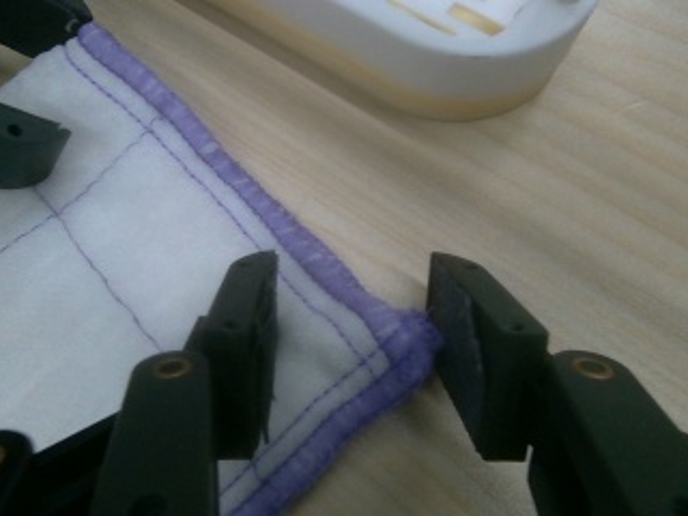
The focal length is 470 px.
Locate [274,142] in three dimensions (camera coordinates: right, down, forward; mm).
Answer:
(-20, -32, 130)

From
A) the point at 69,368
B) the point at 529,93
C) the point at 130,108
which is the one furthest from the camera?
the point at 529,93

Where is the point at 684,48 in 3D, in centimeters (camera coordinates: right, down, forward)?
(9.7, -6.0, 14.1)

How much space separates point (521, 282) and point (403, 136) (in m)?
0.050

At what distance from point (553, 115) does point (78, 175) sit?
124 mm

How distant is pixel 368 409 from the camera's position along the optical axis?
0.344 feet

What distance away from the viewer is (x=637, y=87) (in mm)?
137

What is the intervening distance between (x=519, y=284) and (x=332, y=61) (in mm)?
78

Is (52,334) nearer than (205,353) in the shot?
No

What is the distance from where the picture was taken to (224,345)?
6.6 centimetres

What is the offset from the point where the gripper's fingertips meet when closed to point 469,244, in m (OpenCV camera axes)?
(0.031, -0.010, 0.009)

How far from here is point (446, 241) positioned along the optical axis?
4.77 inches

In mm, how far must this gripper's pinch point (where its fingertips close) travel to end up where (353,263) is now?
8

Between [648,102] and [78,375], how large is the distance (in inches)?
6.24

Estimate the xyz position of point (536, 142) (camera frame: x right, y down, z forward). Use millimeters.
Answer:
(52, -31, 131)

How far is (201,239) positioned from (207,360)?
0.126ft

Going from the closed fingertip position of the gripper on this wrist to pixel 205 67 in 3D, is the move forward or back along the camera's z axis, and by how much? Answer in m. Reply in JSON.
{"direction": "forward", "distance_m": 0.025}

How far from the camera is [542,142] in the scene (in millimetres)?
131

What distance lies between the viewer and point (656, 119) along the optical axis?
134mm

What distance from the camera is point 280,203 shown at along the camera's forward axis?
0.124 m

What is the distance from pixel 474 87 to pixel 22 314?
115 millimetres

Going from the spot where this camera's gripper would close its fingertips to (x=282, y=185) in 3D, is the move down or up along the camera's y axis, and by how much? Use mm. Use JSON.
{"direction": "up", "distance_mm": 26}

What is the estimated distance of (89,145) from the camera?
10.6cm

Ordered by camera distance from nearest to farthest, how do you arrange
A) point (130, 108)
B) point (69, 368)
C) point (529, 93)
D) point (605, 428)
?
point (605, 428), point (69, 368), point (130, 108), point (529, 93)

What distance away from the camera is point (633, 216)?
0.124m

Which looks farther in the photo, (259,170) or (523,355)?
(259,170)

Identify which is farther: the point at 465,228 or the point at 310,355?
the point at 465,228
